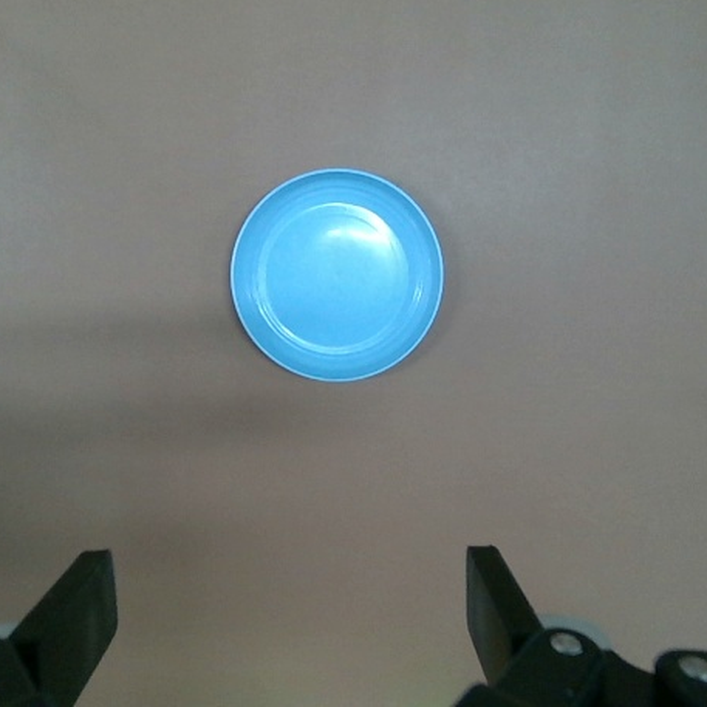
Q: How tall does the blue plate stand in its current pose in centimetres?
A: 1.8 centimetres
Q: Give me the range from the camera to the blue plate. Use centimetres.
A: 57.2 centimetres
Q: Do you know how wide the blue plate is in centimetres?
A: 19.6 centimetres
